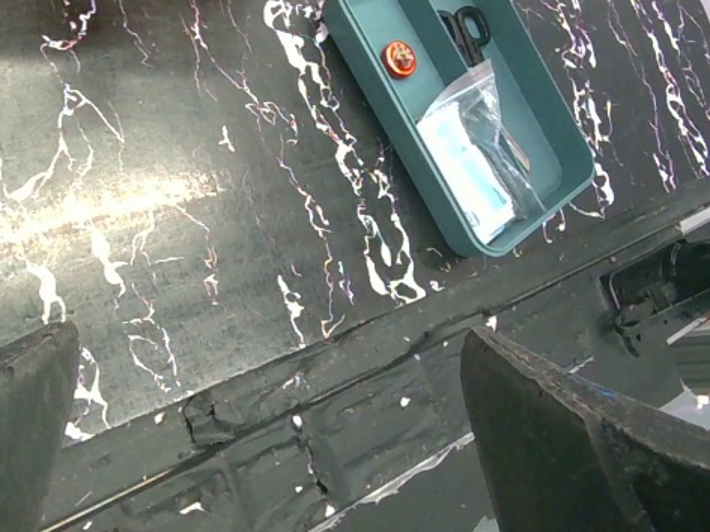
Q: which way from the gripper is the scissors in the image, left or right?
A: right
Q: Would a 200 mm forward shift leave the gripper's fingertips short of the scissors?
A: yes
